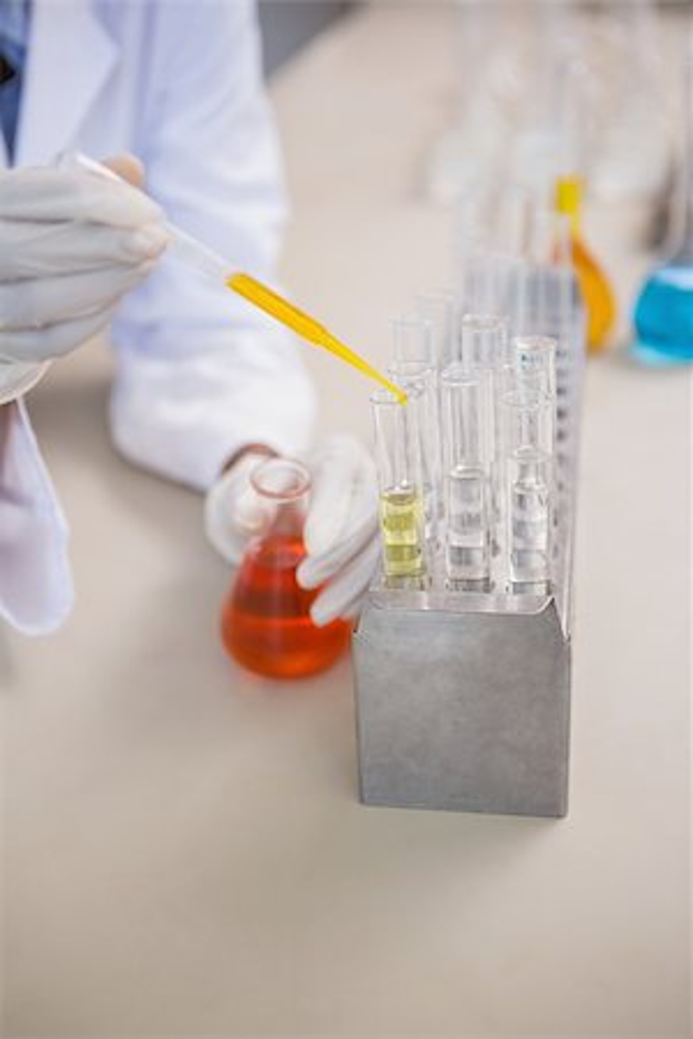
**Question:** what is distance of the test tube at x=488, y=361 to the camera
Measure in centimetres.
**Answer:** ~89.8 centimetres

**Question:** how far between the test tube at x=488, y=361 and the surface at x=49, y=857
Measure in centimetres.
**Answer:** ~27.2 centimetres

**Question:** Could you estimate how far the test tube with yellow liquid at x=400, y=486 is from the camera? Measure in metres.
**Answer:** ~0.894 metres

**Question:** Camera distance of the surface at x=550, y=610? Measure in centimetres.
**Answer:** ~86.4 centimetres

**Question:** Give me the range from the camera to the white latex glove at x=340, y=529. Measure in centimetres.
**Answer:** ~95.7 centimetres

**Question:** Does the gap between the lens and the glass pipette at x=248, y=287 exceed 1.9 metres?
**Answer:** no

